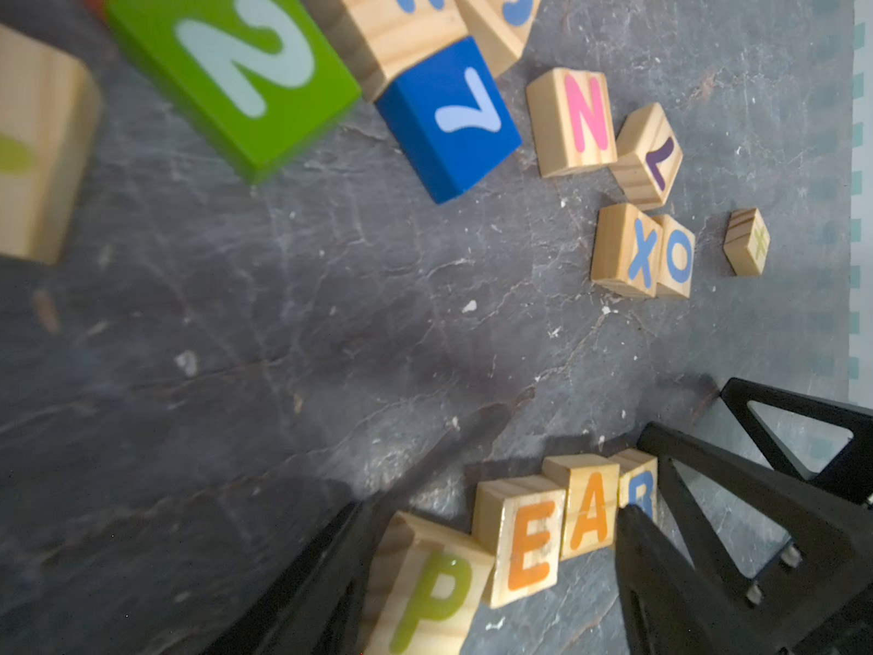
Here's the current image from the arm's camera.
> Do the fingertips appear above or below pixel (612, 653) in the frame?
Above
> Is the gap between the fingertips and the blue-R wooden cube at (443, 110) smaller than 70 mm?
No
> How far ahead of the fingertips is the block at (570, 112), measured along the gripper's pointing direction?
About 3.1 in
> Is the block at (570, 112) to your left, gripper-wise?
No
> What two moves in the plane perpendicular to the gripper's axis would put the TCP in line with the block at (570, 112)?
1.1 in right, then 3.6 in up
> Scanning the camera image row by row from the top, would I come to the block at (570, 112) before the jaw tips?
Yes
